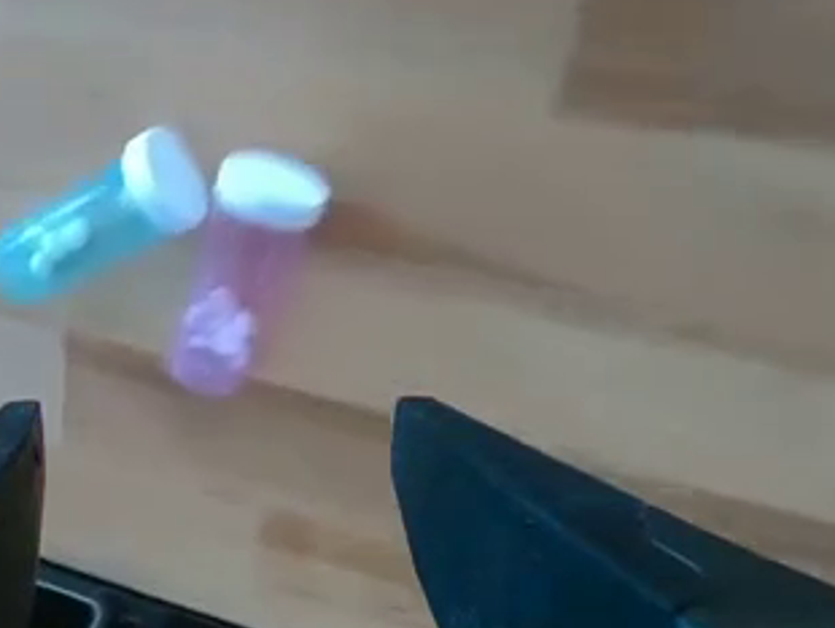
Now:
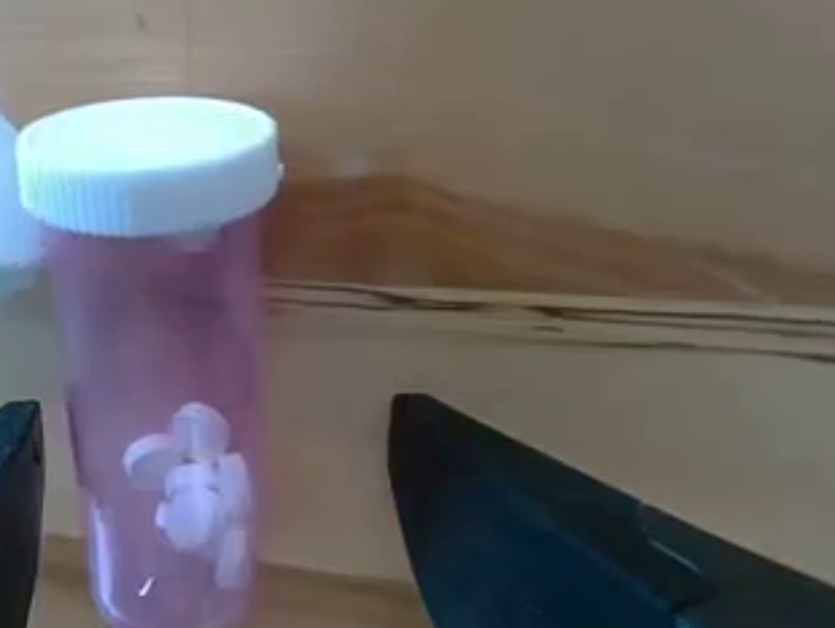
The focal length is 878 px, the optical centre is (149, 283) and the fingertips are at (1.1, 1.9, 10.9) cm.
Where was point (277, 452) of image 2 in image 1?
[287, 325]
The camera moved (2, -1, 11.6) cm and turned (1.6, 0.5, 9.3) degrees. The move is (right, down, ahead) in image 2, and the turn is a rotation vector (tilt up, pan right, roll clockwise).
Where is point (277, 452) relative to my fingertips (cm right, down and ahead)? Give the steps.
In image 1: (287, 325)
Lens distortion: small
Corrected for the turn = (287, 325) rotated by (-1.6, -0.5, -9.3) degrees = (286, 327)
Shift in y = 327 - 452 = -125 px
Pixels from centre = 327 - 283 = 44 px
Depth = (focal length * move down - pixels from centre * move ahead) / shift = (878 * (-1) - 44 * 11.6) / (-125) = (-878 - 510.4) / (-125) = -1388.4 / (-125) = 11.1 cm
Right of the camera = (x - centre x) * depth / focal length = (277 - 149) * 11.1 / 878 = 1.6 cm
Down from the camera = (y - centre y) * depth / focal length = (452 - 283) * 11.1 / 878 = 2.1 cm
Offset = (right, down, depth) - fingertips = (1.6, 2.1, 11.1) - (1.1, 1.9, 10.9) = (0.5, 0.2, 0.2) cm
Between the fingers? yes
